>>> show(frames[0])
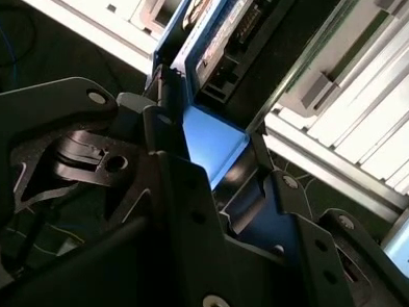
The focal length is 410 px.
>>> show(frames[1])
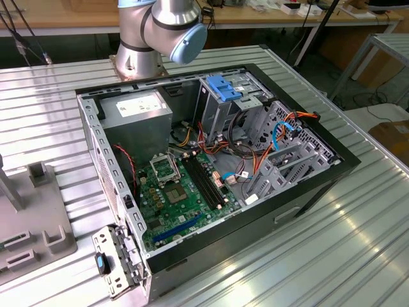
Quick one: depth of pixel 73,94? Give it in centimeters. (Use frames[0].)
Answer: 10.3 centimetres or so.
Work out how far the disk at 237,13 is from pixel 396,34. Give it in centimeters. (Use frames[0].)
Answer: About 32.8 centimetres apart.
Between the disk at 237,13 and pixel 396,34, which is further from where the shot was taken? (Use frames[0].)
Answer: Pixel 396,34 is further away.
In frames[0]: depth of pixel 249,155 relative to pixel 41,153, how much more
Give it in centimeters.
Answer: That's about 4.3 centimetres.
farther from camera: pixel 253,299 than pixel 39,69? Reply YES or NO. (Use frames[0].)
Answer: NO
